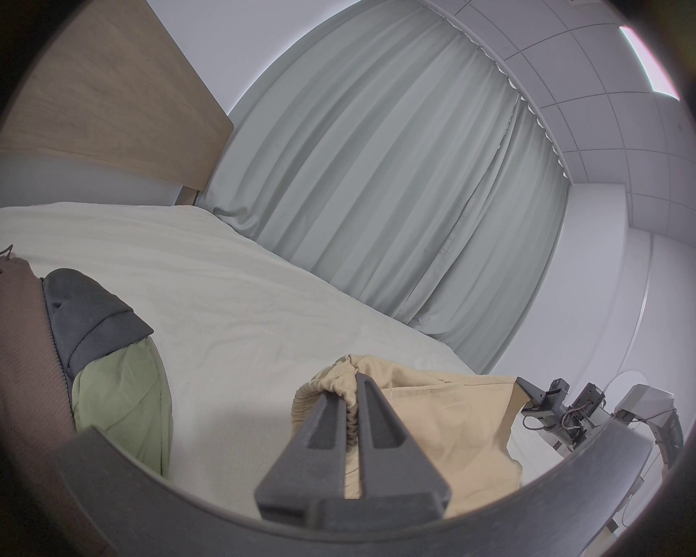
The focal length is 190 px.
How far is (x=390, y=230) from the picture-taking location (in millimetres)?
1077

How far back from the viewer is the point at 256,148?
77.4 centimetres

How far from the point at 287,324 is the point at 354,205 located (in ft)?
2.67

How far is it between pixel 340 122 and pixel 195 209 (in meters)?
0.86

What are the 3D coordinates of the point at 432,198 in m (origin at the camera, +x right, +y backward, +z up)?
(0.530, -1.062, 0.504)

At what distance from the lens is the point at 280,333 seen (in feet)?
1.18

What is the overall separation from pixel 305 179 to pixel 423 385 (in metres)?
1.03

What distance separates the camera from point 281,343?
33.2 centimetres

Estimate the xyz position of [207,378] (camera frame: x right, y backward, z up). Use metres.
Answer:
(-0.168, -0.176, -0.119)

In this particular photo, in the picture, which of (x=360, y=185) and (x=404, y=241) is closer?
(x=360, y=185)

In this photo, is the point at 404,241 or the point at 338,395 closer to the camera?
the point at 338,395

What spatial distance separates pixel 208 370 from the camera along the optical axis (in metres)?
0.19

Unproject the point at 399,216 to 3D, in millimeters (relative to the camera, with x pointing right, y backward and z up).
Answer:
(304, -1061, 369)

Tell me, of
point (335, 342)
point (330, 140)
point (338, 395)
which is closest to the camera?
point (338, 395)

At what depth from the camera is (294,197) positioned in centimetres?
92.4

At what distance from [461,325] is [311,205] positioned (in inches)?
55.20

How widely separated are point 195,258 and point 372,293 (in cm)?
97.0

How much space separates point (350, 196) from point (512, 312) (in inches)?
70.02

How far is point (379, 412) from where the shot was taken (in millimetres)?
58

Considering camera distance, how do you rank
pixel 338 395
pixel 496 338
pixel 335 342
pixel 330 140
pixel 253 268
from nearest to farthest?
1. pixel 338 395
2. pixel 335 342
3. pixel 253 268
4. pixel 330 140
5. pixel 496 338

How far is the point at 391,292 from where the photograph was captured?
1211mm

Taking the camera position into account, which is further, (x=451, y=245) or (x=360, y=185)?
(x=451, y=245)

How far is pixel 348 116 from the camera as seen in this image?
32.57 inches
